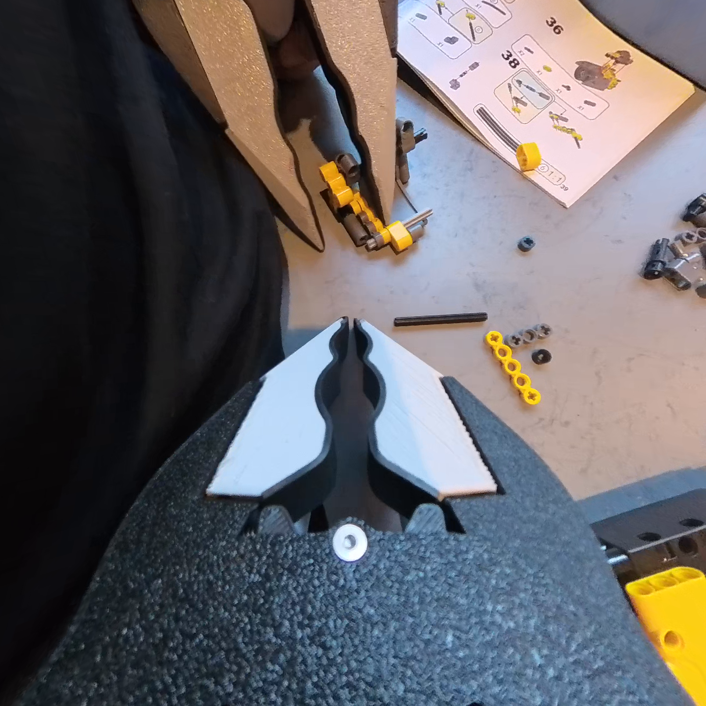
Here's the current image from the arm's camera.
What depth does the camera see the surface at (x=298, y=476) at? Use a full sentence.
The camera sees the surface at (x=298, y=476) at a depth of 2.6 inches.
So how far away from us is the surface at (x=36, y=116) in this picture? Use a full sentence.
The distance between the lens and the surface at (x=36, y=116) is 2.8 inches.
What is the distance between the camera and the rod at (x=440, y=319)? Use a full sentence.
The picture puts the rod at (x=440, y=319) at a depth of 5.9 inches.
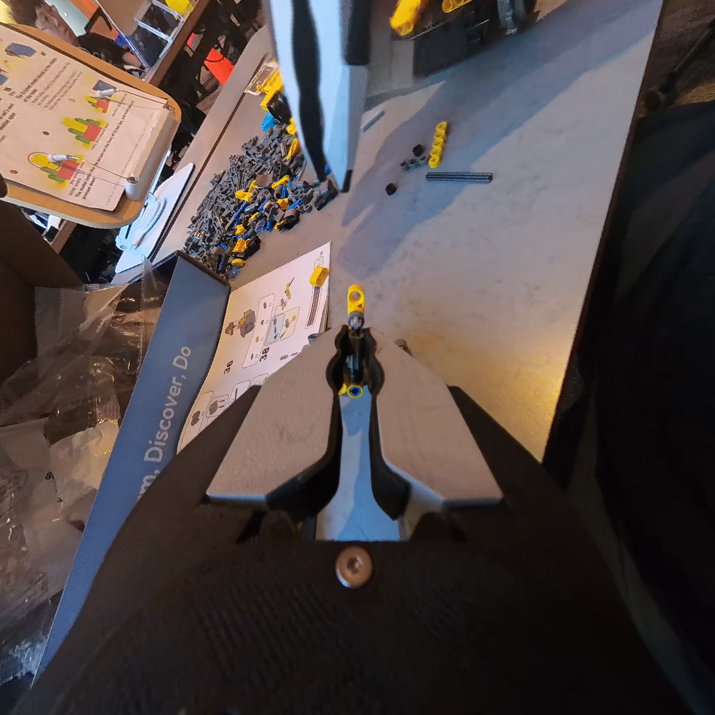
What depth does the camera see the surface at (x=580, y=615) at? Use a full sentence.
The camera sees the surface at (x=580, y=615) at a depth of 1.9 inches.
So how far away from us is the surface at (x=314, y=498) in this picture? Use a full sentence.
The distance between the lens and the surface at (x=314, y=498) is 2.8 inches.
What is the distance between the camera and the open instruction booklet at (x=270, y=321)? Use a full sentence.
The picture puts the open instruction booklet at (x=270, y=321) at a depth of 9.7 inches.
